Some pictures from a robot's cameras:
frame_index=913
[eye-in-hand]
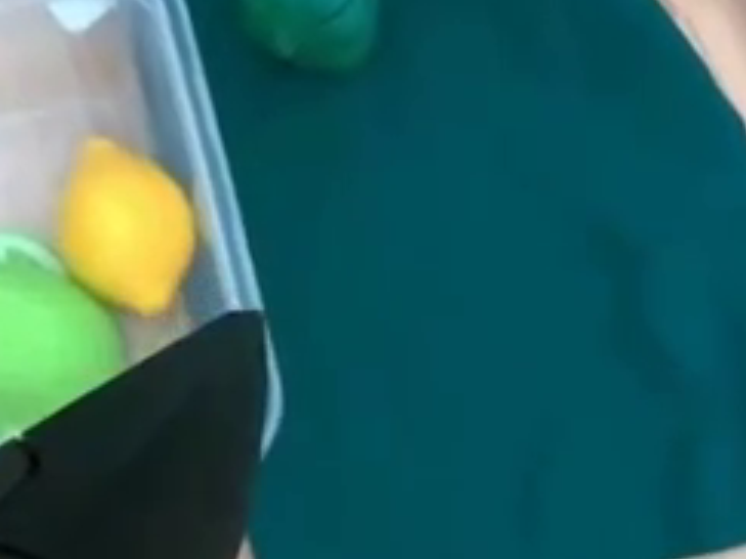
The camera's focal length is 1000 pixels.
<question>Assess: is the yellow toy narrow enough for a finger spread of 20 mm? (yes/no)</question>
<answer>No.</answer>
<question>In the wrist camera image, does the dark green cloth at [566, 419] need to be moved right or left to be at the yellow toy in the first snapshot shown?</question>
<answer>left</answer>
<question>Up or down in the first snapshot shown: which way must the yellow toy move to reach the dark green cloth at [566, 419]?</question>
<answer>down</answer>
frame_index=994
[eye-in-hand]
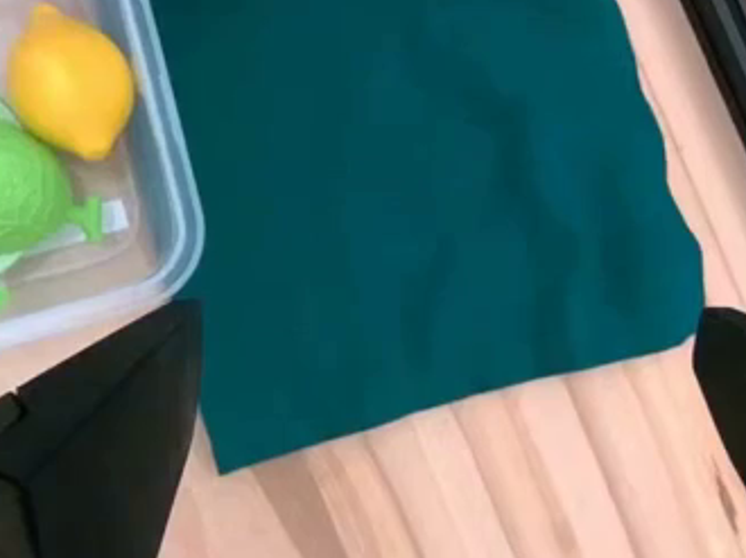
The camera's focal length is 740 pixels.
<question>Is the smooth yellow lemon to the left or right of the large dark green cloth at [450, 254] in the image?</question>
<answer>left</answer>
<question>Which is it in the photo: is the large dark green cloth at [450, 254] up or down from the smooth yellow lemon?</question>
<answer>down</answer>
